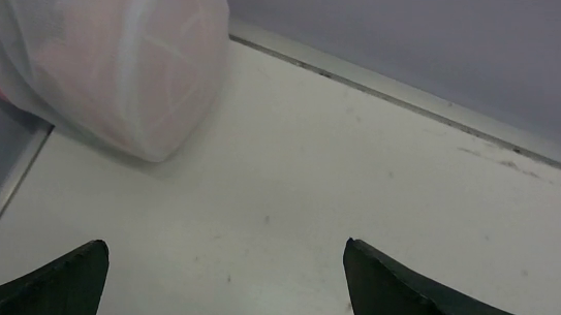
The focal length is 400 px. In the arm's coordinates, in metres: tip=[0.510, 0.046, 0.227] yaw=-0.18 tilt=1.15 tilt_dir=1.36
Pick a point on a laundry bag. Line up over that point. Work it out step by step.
Laundry bag: pixel (97, 45)
Going straight down, the gripper lands at: (226, 285)
Error right in the picture ≈ -0.092 m
Error up in the picture ≈ 0.150 m
Picture right, in the arm's axes = (cos(yaw), sin(yaw)) = (cos(-0.18), sin(-0.18)) = (0.984, -0.179)
Picture up, in the arm's axes = (-sin(yaw), cos(yaw)) = (0.179, 0.984)
Move = error right · picture right + error up · picture up = -0.092 · (0.984, -0.179) + 0.150 · (0.179, 0.984) = (-0.064, 0.164) m
Goal = tip + move = (0.510, 0.046) + (-0.064, 0.164) = (0.446, 0.210) m
Length of the move = √((-0.064)² + 0.164²) = 0.176 m
Lined up before moving (within 0.02 m)? 0.176 ≥ 0.02, so no
